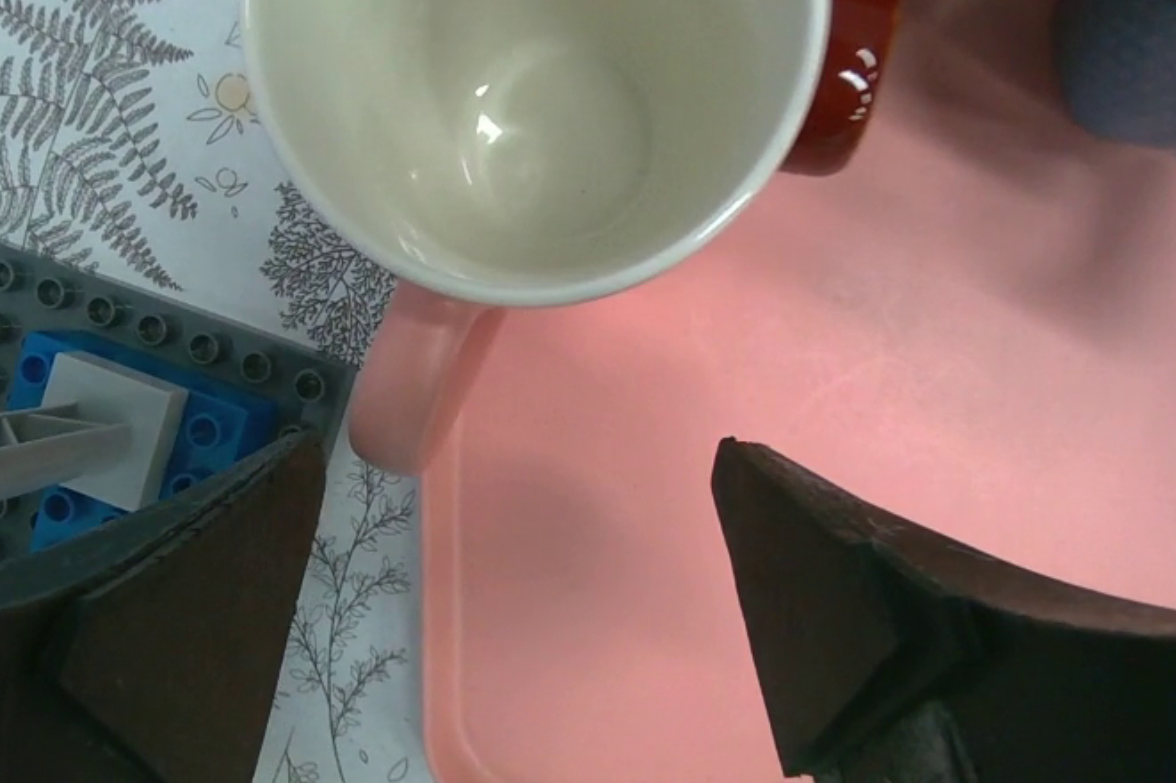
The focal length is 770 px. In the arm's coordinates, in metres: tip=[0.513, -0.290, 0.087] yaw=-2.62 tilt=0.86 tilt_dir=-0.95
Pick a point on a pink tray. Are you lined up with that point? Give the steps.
Pink tray: pixel (974, 319)
Going straight down, the gripper lands at: (548, 428)
Error right in the image ~ 0.111 m
Error up in the image ~ 0.031 m
Image right, in the arm's axes = (cos(yaw), sin(yaw)) = (cos(-2.62), sin(-2.62)) = (-0.867, -0.498)
Image up, in the arm's axes = (-sin(yaw), cos(yaw)) = (0.498, -0.867)
Move = error right * image right + error up * image up = 0.111 * (-0.867, -0.498) + 0.031 * (0.498, -0.867) = (-0.081, -0.082) m
Goal = tip + move = (0.513, -0.290) + (-0.081, -0.082) = (0.432, -0.372) m
Length of the move = sqrt((-0.081)**2 + (-0.082)**2) = 0.115 m
Lined up (within 0.02 m)? 0.115 >= 0.02, so no
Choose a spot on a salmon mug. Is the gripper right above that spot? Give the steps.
Salmon mug: pixel (545, 93)
Going straight down, the gripper lands at: (548, 428)
Error right in the image ~ -0.001 m
Error up in the image ~ 0.091 m
Image right, in the arm's axes = (cos(yaw), sin(yaw)) = (cos(-2.62), sin(-2.62)) = (-0.867, -0.498)
Image up, in the arm's axes = (-sin(yaw), cos(yaw)) = (0.498, -0.867)
Move = error right * image right + error up * image up = -0.001 * (-0.867, -0.498) + 0.091 * (0.498, -0.867) = (0.046, -0.078) m
Goal = tip + move = (0.513, -0.290) + (0.046, -0.078) = (0.559, -0.368) m
Length of the move = sqrt(0.046**2 + (-0.078)**2) = 0.091 m
Lined up (within 0.02 m)? 0.091 >= 0.02, so no
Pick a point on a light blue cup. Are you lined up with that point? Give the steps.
Light blue cup: pixel (1167, 13)
Going straight down, the gripper lands at: (548, 428)
Error right in the image ~ 0.118 m
Error up in the image ~ 0.085 m
Image right, in the arm's axes = (cos(yaw), sin(yaw)) = (cos(-2.62), sin(-2.62)) = (-0.867, -0.498)
Image up, in the arm's axes = (-sin(yaw), cos(yaw)) = (0.498, -0.867)
Move = error right * image right + error up * image up = 0.118 * (-0.867, -0.498) + 0.085 * (0.498, -0.867) = (-0.060, -0.132) m
Goal = tip + move = (0.513, -0.290) + (-0.060, -0.132) = (0.453, -0.422) m
Length of the move = sqrt((-0.060)**2 + (-0.132)**2) = 0.145 m
Lined up (within 0.02 m)? 0.145 >= 0.02, so no
